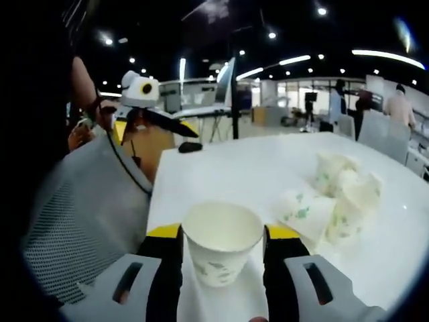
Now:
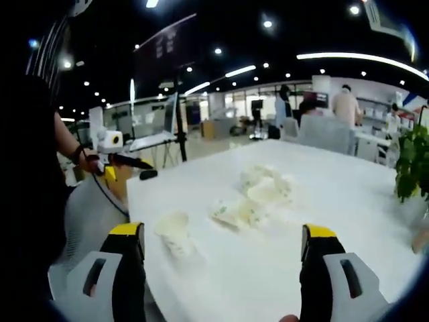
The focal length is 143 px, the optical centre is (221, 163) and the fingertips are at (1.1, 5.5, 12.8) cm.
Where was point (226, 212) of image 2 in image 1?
[309, 217]
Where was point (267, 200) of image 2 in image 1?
[364, 205]
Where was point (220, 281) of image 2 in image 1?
out of view
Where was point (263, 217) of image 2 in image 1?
[354, 231]
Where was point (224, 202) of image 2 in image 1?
[305, 200]
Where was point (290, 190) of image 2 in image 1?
[379, 196]
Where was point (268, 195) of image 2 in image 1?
[365, 197]
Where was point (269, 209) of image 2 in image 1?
[364, 220]
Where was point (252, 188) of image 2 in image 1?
[344, 182]
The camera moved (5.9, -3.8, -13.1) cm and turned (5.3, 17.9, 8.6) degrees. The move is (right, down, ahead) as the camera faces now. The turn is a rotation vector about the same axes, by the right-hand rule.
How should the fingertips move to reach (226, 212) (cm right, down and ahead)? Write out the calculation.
In image 1: (309, 217)
Lens distortion: too large to triangulate
Depth ~ 30.1 cm
Right of the camera ~ 1.2 cm
Down from the camera ~ 10.8 cm
From the fingertips = (right, down, depth) - fingertips = (1.2, 10.8, 30.1) - (1.1, 5.5, 12.8) = (0.1, 5.3, 17.3) cm
Between the fingers? no
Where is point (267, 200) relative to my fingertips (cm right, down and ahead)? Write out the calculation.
In image 1: (364, 205)
Lens distortion: too large to triangulate
Depth ~ 28.2 cm
Right of the camera ~ 9.6 cm
Down from the camera ~ 7.9 cm
From the fingertips = (right, down, depth) - fingertips = (9.6, 7.9, 28.2) - (1.1, 5.5, 12.8) = (8.5, 2.4, 15.4) cm
Between the fingers? no
